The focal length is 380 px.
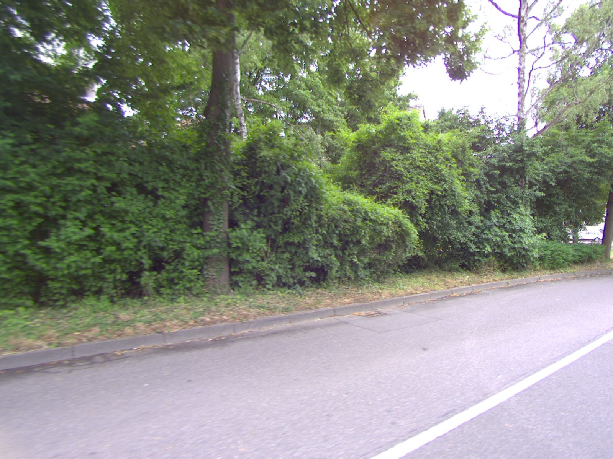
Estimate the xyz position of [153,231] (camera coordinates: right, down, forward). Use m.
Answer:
(-2.37, 0.04, 5.97)

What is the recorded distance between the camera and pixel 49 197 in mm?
5442

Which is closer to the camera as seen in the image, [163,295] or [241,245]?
[163,295]

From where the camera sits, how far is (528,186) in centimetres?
1324

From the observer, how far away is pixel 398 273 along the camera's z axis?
34.3ft

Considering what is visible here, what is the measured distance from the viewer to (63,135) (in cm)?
534

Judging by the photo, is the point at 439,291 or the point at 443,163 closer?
the point at 439,291

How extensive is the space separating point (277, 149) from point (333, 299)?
2.91 metres

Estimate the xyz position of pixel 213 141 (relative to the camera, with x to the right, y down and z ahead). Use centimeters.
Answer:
(-158, -145, 654)

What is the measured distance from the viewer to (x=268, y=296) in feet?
22.5

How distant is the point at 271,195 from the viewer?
6.94 meters

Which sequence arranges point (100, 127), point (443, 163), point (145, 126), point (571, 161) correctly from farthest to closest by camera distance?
1. point (571, 161)
2. point (443, 163)
3. point (145, 126)
4. point (100, 127)

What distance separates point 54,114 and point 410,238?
28.3 ft

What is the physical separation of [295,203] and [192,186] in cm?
202

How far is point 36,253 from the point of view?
17.5ft

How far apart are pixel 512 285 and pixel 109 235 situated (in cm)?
999

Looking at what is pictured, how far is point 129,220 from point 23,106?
2135mm

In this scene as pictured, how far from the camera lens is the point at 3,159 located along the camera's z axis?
4.76 meters

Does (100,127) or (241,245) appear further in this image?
(241,245)

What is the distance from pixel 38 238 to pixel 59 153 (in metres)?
1.34

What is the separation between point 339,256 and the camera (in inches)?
338

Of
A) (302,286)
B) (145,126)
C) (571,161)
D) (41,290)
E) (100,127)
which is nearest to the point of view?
(100,127)

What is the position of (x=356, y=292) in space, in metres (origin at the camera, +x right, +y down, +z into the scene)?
(1.07, 1.29, 7.97)
